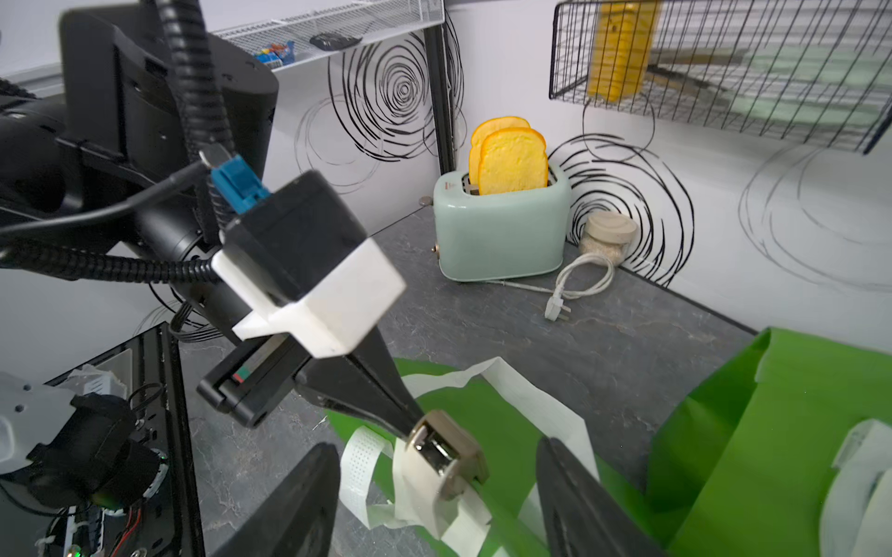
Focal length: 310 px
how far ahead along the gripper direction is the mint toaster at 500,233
I'd say 0.424 meters.
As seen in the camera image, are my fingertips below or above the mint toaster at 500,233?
The fingertips appear below the mint toaster at 500,233 in the camera image.
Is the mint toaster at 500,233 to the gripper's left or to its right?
Right for the mint toaster at 500,233.
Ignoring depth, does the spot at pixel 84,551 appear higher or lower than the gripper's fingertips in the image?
In the image, the spot at pixel 84,551 appears lower than the gripper's fingertips.
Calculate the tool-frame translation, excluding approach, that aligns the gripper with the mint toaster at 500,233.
Move the gripper 0.099 meters to the right and 0.080 meters down.
